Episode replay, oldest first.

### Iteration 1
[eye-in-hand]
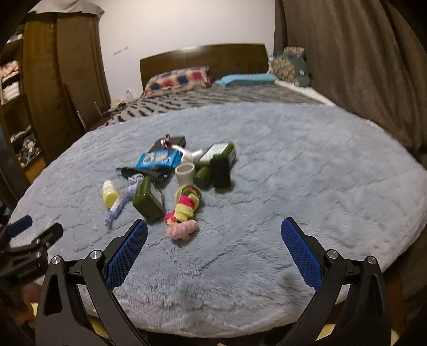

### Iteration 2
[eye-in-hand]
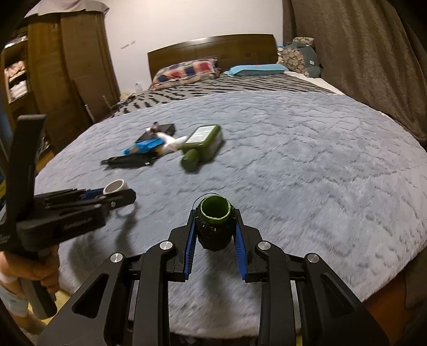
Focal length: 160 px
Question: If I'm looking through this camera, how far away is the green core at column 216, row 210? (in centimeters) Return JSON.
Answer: {"value_cm": 11.4}

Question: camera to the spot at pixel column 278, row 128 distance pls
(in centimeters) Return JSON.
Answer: {"value_cm": 30.4}

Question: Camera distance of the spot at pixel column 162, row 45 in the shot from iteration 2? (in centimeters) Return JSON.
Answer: {"value_cm": 139.8}

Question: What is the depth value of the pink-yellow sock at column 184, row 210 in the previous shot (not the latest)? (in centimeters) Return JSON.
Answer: {"value_cm": 19.0}

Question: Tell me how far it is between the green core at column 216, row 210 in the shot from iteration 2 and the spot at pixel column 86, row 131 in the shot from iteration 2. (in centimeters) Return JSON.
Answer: {"value_cm": 91.1}

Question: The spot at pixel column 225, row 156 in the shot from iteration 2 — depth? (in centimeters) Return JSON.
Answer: {"value_cm": 24.7}

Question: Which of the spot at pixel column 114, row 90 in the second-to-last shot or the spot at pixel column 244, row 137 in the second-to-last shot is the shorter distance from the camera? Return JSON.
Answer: {"value": "spot at pixel column 244, row 137 in the second-to-last shot"}

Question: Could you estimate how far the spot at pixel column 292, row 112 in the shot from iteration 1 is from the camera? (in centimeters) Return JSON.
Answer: {"value_cm": 54.5}

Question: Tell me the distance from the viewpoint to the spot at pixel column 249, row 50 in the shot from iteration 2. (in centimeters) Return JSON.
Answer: {"value_cm": 138.1}

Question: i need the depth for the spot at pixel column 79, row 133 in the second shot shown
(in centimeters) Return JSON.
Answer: {"value_cm": 118.4}

